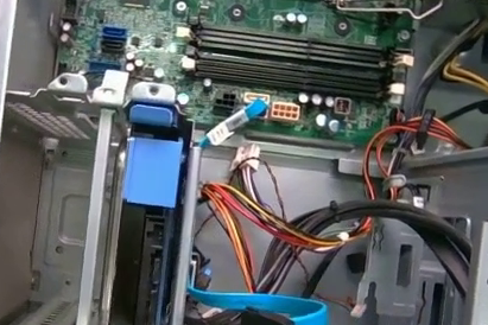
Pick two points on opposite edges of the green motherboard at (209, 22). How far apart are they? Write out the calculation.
Actual size ≈ 24.5 cm
Opposite edges: (63, 16), (412, 31)
Size in pixels = sqrt((412 - 63)^2 + (31 - 16)^2) = 349 px
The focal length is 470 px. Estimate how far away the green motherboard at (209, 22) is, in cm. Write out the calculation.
Depth = focal length * actual size / size in pixels = 470 * 24.5 / 349 = 33.0 cm
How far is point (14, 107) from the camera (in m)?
0.23
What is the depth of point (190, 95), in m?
0.33
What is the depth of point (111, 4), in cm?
32.7
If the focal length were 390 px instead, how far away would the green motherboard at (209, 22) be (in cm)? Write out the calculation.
Depth = focal length * actual size / size in pixels = 390 * 24.5 / 349 = 27.4 cm
